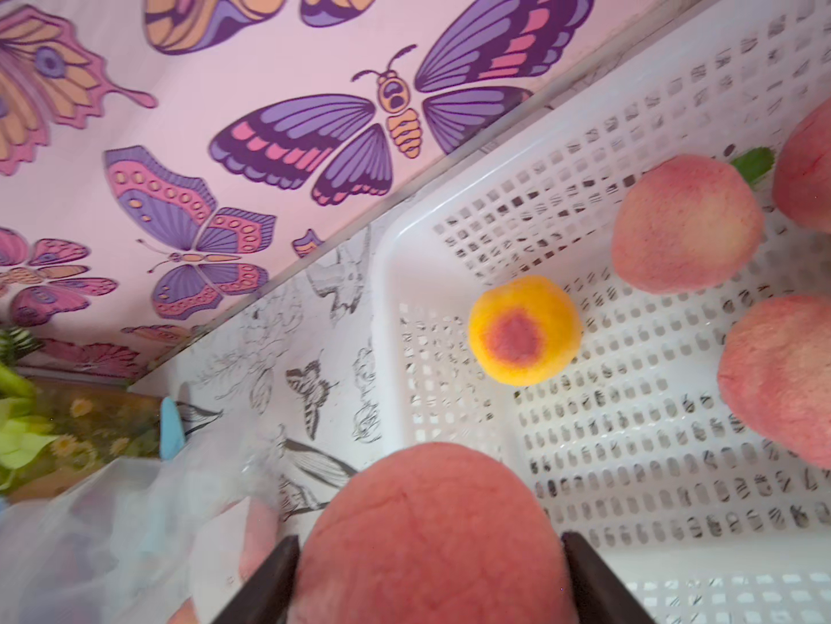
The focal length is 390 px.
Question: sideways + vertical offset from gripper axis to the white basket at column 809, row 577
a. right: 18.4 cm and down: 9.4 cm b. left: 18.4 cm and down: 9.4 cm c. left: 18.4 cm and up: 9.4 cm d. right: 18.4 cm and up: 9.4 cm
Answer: a

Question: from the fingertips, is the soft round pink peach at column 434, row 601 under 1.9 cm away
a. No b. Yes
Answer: a

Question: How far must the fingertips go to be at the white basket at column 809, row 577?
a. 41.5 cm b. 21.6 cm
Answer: b

